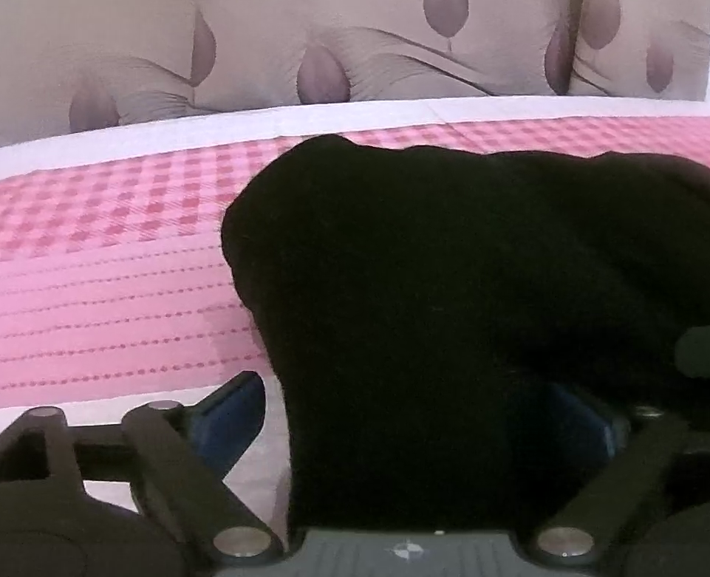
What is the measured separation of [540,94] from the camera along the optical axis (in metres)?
0.582

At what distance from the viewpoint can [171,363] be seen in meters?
0.231

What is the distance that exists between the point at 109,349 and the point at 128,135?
1.028 feet

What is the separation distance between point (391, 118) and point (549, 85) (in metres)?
0.221

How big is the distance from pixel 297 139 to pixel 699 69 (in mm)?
577

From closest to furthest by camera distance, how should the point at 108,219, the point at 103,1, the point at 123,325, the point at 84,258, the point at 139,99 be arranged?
the point at 123,325 < the point at 84,258 < the point at 108,219 < the point at 103,1 < the point at 139,99

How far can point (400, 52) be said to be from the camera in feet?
1.742

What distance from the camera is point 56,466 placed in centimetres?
7.4

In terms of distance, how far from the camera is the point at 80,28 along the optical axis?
442 mm

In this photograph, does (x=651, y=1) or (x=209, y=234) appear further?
(x=651, y=1)

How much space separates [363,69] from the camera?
534 mm

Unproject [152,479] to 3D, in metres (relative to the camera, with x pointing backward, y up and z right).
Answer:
(-0.078, -0.030, -0.032)

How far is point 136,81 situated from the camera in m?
0.486

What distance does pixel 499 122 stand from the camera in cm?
48.8

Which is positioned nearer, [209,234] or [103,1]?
[209,234]

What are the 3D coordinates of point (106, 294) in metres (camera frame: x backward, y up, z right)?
(-0.270, -0.005, -0.132)

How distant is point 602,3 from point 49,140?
0.608 meters

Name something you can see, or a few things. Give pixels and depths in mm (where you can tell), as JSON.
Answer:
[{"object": "black garment", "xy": [487, 275]}, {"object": "pink bed", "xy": [43, 290], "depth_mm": 273}]
